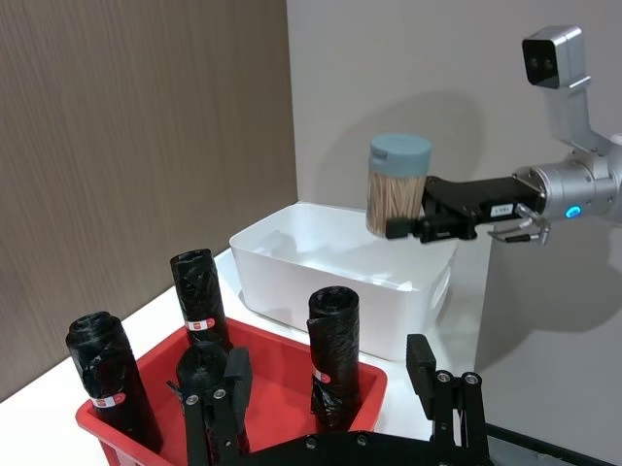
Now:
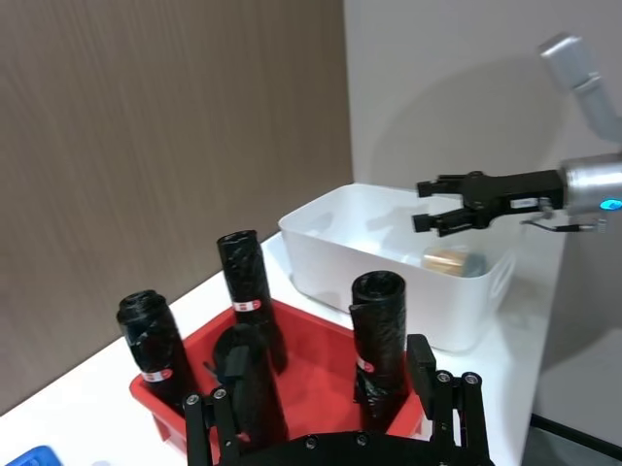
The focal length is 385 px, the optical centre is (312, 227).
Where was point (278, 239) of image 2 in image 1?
[226, 258]
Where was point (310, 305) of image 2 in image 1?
[261, 322]
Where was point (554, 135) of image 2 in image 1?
[479, 161]
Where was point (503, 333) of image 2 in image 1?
[442, 341]
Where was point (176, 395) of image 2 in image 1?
[128, 420]
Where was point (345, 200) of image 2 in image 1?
[293, 219]
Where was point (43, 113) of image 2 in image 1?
out of view
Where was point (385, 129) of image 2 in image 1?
[328, 151]
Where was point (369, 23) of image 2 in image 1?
[314, 51]
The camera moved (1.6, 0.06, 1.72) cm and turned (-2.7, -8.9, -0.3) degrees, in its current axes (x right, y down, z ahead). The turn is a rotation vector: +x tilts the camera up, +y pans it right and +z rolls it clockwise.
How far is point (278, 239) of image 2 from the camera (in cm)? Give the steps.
Match in image 1: (226, 258)
Lens distortion: small
Without the rotation = (226, 258) rotated by (2.7, 8.9, 0.3) degrees = (287, 239)
Shift in x = 287 - 278 = 9 px, too small to triangulate
Estimated depth ≈ 76.6 cm
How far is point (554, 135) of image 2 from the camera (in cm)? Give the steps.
Match in image 1: (479, 161)
Lens distortion: small
Without the rotation = (479, 161) rotated by (2.7, 8.9, 0.3) degrees = (558, 137)
Shift in x = 558 - 554 = 4 px, too small to triangulate
Estimated depth ≈ 73.8 cm
